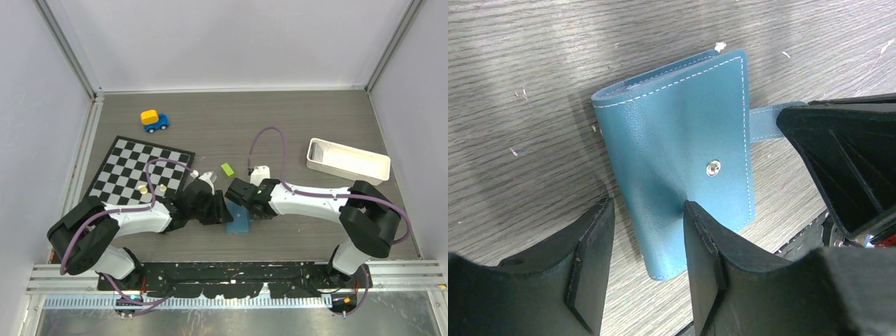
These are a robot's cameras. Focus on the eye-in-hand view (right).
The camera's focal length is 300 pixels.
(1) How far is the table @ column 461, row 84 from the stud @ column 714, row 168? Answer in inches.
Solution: Close to 4.4 inches.
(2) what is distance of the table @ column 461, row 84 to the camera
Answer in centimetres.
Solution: Approximately 9.6 centimetres.
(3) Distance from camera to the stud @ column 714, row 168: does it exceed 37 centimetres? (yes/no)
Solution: No
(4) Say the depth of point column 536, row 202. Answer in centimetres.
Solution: Approximately 12.5 centimetres.
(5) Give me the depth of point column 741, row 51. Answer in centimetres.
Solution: Depth: 13.7 centimetres.
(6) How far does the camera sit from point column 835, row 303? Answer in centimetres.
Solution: The camera is 3.3 centimetres from point column 835, row 303.
